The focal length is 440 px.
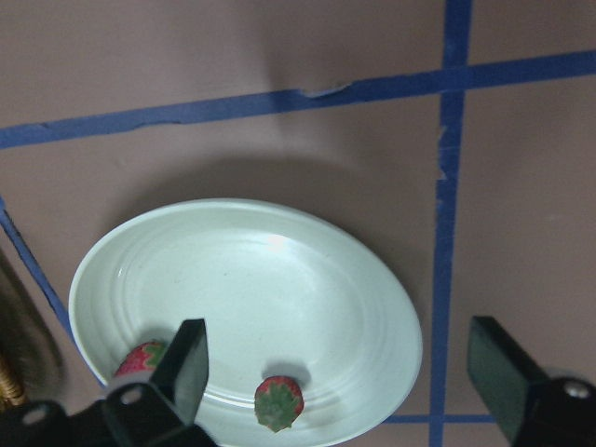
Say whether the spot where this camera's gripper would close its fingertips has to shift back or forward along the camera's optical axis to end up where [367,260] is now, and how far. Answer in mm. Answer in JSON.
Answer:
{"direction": "forward", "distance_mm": 46}

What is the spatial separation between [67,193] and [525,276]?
24.4cm

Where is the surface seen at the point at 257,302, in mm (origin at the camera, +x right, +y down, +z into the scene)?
(-27, 45, 248)

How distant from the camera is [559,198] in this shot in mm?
203

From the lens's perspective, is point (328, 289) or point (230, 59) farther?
point (328, 289)

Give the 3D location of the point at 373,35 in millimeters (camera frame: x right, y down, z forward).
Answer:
(27, -73, 171)

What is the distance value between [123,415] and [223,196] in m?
0.14

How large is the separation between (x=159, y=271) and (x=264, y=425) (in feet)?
0.39

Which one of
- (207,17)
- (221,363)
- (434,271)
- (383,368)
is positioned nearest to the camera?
(207,17)

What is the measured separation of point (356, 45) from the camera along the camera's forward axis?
174mm

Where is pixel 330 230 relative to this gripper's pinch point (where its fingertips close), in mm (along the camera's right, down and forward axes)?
(0, -35, 34)

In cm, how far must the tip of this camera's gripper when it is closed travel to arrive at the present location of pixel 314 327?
9.8

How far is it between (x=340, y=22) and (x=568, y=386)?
0.468 ft

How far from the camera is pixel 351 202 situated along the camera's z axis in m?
0.21

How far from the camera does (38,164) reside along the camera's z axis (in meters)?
0.22

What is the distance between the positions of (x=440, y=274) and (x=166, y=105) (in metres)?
0.16

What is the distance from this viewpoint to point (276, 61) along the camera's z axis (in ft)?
0.59

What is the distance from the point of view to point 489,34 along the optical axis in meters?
0.17

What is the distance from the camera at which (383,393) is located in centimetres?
26.3

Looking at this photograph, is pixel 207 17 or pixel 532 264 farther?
pixel 532 264

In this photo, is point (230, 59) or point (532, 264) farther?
point (532, 264)

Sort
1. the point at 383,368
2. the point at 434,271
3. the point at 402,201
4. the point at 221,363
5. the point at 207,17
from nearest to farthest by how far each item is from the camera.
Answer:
the point at 207,17 → the point at 402,201 → the point at 434,271 → the point at 383,368 → the point at 221,363

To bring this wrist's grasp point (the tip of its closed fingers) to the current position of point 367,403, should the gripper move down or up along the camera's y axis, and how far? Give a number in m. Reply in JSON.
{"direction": "down", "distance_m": 0.074}

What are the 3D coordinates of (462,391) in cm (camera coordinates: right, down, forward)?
(10.4, 11.2, 28.7)

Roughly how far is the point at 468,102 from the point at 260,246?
4.59 inches

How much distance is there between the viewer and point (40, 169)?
22.0 cm

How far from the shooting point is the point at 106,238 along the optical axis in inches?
8.10
